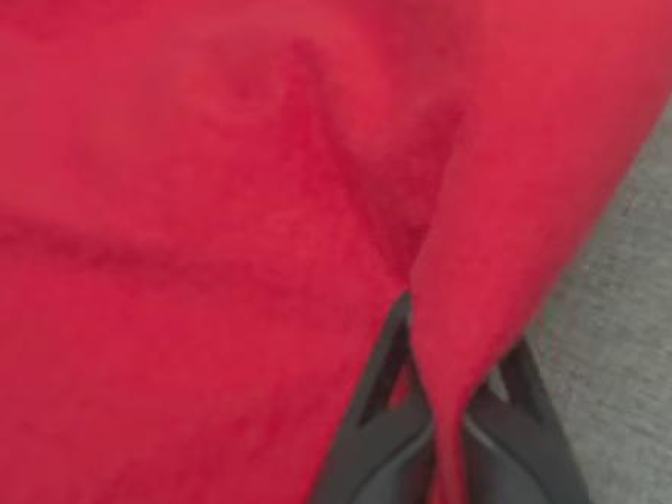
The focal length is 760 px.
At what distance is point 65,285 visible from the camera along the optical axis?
131mm

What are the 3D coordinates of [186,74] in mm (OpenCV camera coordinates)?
(-27, -33, 146)

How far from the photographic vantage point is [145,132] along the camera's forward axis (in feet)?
0.47

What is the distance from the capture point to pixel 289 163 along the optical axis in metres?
0.13

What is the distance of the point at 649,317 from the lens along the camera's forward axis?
128 mm

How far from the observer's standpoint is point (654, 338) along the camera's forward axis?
126mm

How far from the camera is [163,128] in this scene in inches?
5.63

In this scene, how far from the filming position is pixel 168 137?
142 millimetres

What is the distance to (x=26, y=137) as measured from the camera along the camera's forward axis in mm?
150

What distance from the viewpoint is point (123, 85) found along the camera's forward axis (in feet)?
0.50
